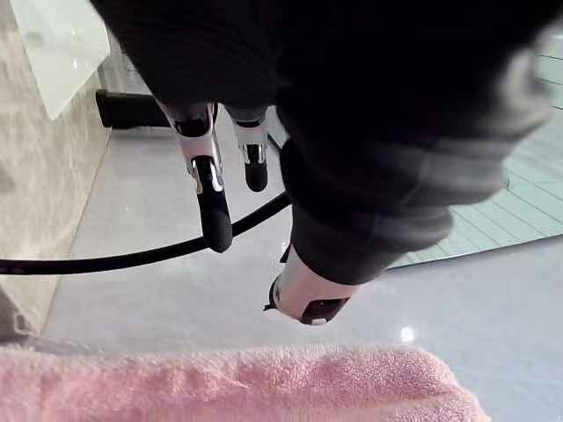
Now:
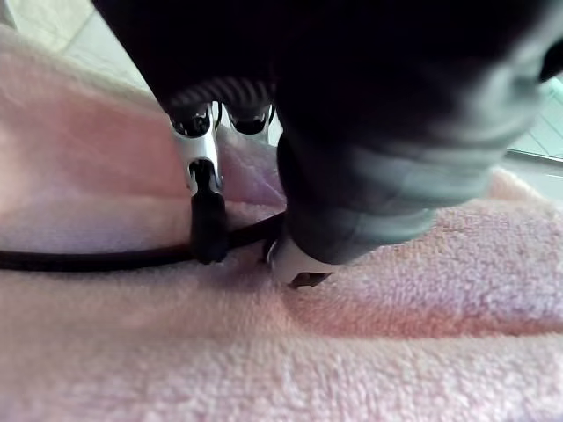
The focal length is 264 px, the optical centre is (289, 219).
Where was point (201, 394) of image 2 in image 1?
out of view
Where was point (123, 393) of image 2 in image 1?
out of view
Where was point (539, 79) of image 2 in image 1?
on the gripper
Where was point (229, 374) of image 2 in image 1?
out of view
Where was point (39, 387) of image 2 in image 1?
out of view
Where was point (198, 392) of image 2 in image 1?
out of view
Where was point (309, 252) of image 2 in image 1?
on the gripper
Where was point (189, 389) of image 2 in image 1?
out of view
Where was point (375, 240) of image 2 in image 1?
on the gripper
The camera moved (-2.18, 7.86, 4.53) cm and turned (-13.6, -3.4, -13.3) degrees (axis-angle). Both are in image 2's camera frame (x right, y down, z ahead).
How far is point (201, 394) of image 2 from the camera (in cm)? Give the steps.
Match in image 1: out of view, so can't triangulate
Depth ≈ 7.9 cm
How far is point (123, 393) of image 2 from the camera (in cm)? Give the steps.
Match in image 1: out of view, so can't triangulate
Depth ≈ 7.8 cm
